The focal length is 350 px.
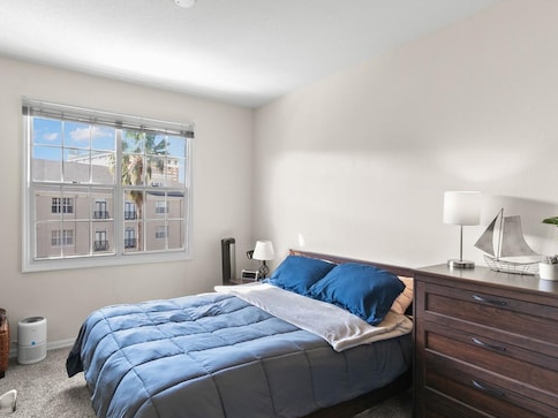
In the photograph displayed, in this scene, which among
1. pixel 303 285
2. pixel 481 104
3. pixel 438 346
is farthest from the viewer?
pixel 303 285

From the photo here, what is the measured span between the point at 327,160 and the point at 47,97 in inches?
113

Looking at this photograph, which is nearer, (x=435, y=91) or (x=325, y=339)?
(x=325, y=339)

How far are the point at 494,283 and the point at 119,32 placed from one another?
3067 millimetres

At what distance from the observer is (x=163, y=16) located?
8.10 feet

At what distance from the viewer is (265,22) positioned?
2.59 metres

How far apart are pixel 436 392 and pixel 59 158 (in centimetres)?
377

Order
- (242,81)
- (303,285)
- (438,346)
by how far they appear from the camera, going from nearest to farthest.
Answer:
(438,346)
(303,285)
(242,81)

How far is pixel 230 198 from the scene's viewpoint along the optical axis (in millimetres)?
4533

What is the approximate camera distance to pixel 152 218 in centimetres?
399

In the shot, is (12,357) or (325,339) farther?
(12,357)

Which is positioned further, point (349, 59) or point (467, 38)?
point (349, 59)

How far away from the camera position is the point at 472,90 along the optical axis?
2.62 meters

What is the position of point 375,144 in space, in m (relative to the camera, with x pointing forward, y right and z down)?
(3.26, 0.87, -0.59)

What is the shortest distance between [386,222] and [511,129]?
1134 mm

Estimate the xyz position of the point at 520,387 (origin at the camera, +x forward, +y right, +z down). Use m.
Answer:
(1.83, 1.19, 0.89)

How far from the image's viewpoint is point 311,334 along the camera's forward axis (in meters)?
2.25

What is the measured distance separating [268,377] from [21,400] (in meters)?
1.95

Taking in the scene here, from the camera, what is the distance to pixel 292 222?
4.16 m

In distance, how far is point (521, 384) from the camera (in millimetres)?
1826

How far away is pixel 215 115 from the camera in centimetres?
438

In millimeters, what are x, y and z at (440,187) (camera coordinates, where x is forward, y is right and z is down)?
(2800, 1243, -169)

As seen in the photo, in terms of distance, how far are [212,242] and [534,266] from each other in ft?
10.5
